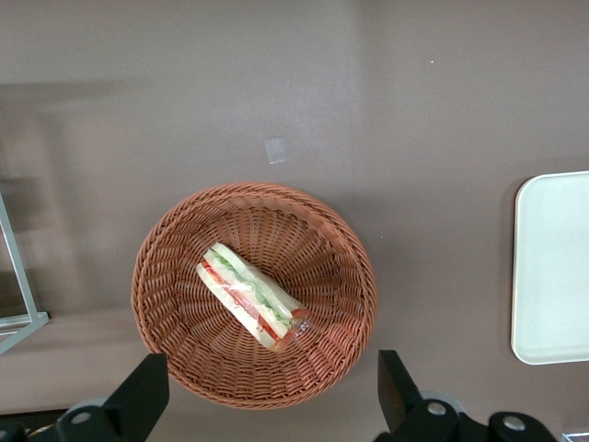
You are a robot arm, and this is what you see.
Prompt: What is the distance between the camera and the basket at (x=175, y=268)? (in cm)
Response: That's 46.6 cm.

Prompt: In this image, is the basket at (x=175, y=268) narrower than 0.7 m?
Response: Yes

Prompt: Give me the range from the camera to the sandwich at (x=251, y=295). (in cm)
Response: It's roughly 38.7 cm from the lens.

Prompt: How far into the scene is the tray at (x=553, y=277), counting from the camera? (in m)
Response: 0.479 m, roughly.

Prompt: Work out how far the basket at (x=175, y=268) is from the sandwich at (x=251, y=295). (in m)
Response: Roughly 0.136 m in a straight line.

